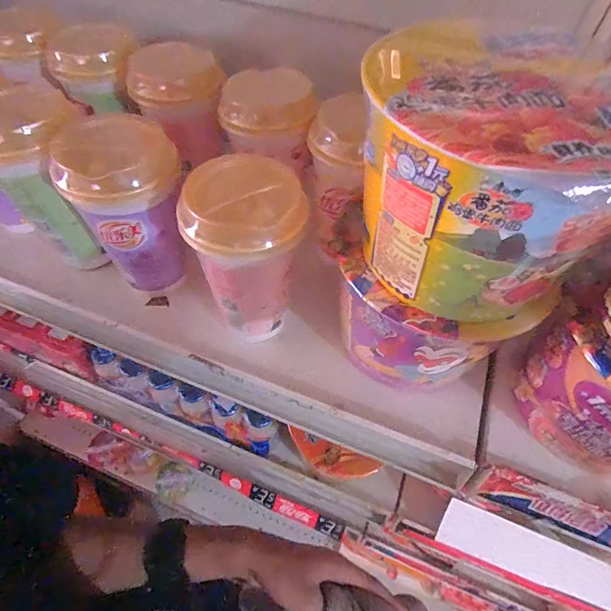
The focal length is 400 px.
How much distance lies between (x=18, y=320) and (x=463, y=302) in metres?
0.544

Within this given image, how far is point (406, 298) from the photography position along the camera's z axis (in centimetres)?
23.0

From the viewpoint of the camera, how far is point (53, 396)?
0.794 meters

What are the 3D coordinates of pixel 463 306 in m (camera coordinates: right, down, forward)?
(0.085, 0.000, 0.214)

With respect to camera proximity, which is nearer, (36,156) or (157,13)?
(36,156)

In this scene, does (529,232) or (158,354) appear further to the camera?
(158,354)

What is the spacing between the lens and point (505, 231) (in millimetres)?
163

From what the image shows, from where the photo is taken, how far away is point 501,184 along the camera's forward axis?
14.6 cm

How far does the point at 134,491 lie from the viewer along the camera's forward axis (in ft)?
3.024

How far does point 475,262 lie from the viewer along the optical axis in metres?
0.183

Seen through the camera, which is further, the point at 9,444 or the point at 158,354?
the point at 9,444

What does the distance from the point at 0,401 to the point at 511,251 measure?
42.95 inches

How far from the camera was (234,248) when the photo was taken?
0.774ft

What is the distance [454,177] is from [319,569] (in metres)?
0.401

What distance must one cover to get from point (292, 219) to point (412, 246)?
76 millimetres

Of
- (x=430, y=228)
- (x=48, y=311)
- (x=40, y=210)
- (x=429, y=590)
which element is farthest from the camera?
(x=429, y=590)

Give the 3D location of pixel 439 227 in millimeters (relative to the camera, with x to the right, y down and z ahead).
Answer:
(59, -34, 175)

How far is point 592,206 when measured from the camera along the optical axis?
0.484 feet

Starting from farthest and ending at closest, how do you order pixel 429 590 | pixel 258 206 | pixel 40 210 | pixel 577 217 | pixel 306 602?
pixel 429 590 → pixel 306 602 → pixel 40 210 → pixel 258 206 → pixel 577 217

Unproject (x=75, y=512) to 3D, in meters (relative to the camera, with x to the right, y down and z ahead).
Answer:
(-0.520, 0.469, 0.900)

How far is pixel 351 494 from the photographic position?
1.637 feet

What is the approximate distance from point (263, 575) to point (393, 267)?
1.133ft

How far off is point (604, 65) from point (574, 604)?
53.5cm
